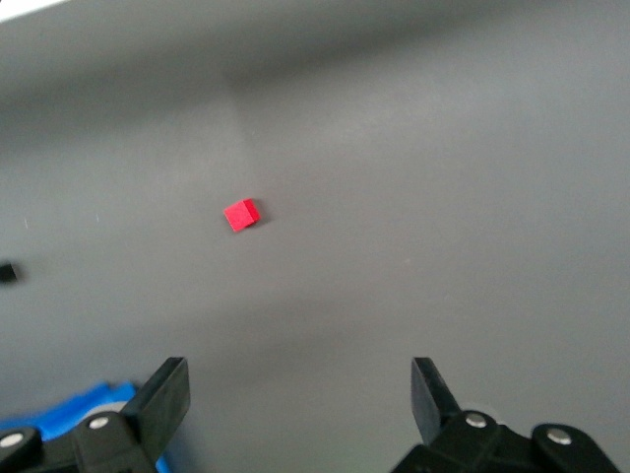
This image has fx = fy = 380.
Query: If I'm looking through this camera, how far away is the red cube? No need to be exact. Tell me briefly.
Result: Estimated at 23 inches.
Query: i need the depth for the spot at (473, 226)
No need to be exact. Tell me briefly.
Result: Close to 23 inches.
